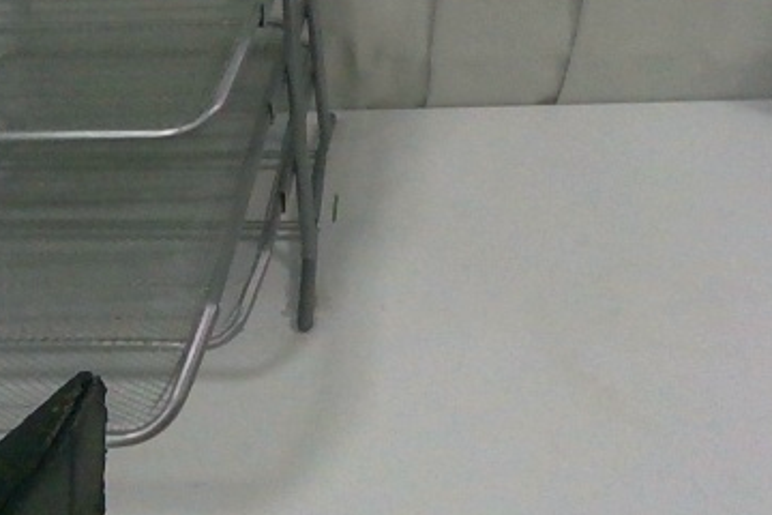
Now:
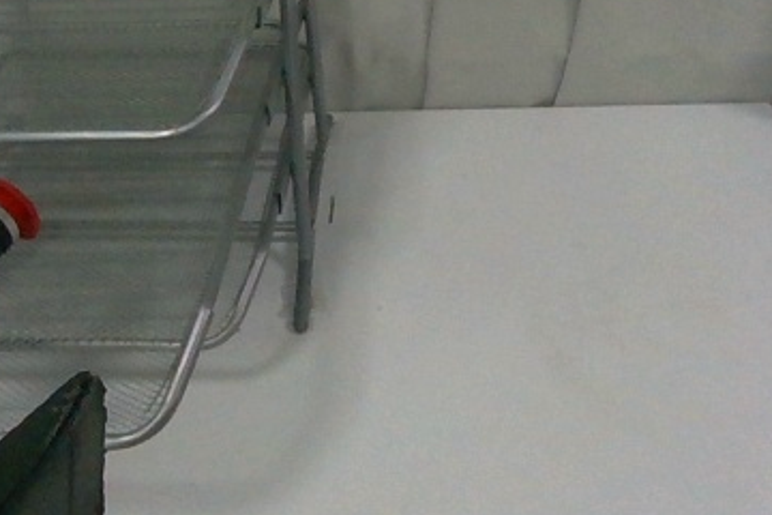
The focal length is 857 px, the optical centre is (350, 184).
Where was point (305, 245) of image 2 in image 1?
[309, 244]
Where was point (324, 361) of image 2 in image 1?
[328, 360]
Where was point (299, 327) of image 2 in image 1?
[303, 326]
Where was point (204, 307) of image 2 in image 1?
[209, 307]
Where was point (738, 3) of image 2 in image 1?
[742, 0]
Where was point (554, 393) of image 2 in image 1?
[559, 392]
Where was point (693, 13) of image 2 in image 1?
[697, 11]
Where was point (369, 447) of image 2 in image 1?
[374, 446]
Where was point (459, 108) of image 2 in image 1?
[462, 106]
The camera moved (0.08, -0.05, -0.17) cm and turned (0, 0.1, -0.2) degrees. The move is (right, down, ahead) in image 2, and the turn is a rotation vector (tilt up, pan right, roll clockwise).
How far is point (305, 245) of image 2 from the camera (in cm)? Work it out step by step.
Match in image 1: (309, 244)
Lens distortion: small
Corrected for the turn = (309, 244) rotated by (0, -0.1, 0.2) degrees = (307, 244)
Disparity in x = 307 - 305 = 2 px, too small to triangulate
Estimated depth ≈ 54.3 cm
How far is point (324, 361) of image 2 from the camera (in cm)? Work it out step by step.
Match in image 1: (328, 360)
Lens distortion: small
Corrected for the turn = (328, 360) rotated by (0, -0.1, 0.2) degrees = (326, 360)
Disparity in x = 326 - 324 = 2 px, too small to triangulate
Estimated depth ≈ 49.8 cm
